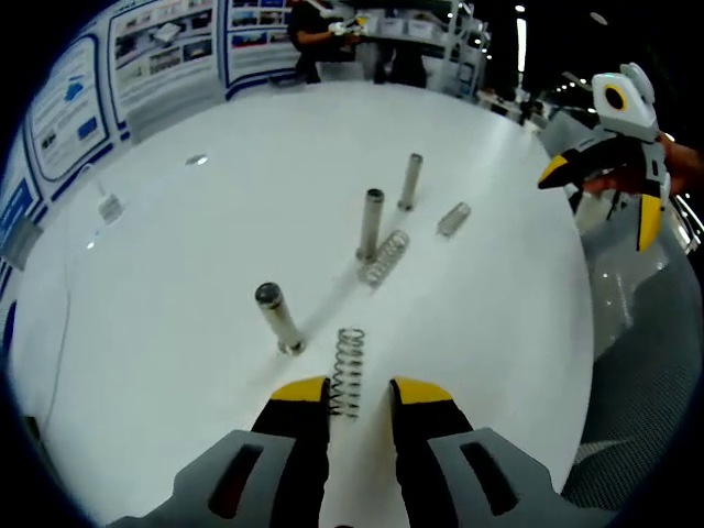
Prompt: camera distance: the surface at column 255, row 149 less than the surface at column 362, row 430? Write 1 for yes and 0 for no.
Response: 0

Prompt: Could you estimate how far the surface at column 210, row 376 is from the camera? (in centimeters) Roughly is fine. Reply in plain English.
Response: The surface at column 210, row 376 has a depth from the camera of 11 centimeters.

Prompt: Is the surface at column 360, row 284 further back in the scene than the surface at column 358, row 146? Write 1 for yes and 0 for no.
Response: 0

Prompt: Would the surface at column 468, row 288 be more than 10 centimeters from the camera in this shot? Write 1 for yes and 0 for no.
Response: 1

